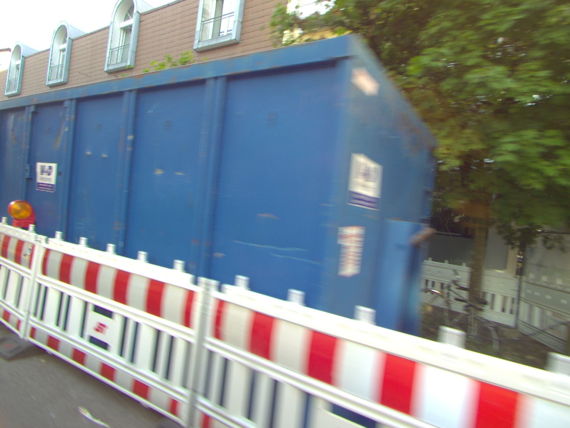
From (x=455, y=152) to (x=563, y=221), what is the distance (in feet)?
6.35

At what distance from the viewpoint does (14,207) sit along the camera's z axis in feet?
12.6

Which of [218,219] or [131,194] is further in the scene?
[131,194]

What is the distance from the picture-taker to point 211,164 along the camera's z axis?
2.41m

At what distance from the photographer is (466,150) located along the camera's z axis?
3925mm

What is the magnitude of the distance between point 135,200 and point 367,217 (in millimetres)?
1892

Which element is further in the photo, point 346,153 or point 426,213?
point 426,213

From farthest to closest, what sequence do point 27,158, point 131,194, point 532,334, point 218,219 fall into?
point 532,334 > point 27,158 > point 131,194 > point 218,219

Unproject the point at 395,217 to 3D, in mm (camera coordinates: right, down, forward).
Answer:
(902, 25, 2860)

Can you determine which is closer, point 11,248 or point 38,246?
point 38,246

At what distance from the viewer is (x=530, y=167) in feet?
11.9

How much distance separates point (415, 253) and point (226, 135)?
1894 mm

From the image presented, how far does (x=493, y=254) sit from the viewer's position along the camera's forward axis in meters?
9.04

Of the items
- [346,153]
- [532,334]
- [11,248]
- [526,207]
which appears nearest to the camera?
[346,153]

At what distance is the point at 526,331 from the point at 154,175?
676 centimetres

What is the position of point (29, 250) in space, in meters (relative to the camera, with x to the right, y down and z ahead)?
(-2.50, 0.34, 3.41)

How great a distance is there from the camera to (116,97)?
3131 mm

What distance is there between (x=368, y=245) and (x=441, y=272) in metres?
6.54

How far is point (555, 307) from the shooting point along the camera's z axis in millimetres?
5486

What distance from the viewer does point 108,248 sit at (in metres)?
3.12

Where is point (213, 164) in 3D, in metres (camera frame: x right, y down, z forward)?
(-0.49, -0.32, 2.41)

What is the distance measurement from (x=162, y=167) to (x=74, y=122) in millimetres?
1432

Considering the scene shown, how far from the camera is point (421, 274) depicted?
310 cm
